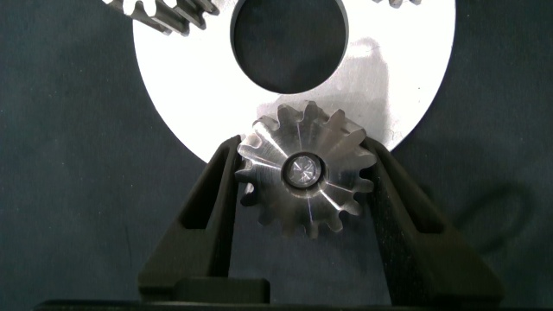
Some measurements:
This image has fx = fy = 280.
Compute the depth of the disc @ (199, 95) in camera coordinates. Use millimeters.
~127 millimeters

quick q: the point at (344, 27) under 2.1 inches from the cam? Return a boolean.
false

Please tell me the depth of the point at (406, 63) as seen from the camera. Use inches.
~4.8 inches

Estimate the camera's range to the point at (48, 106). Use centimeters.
~14.0 centimeters

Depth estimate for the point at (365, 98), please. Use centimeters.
~12.4 centimeters

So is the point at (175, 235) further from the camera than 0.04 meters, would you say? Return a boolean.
true

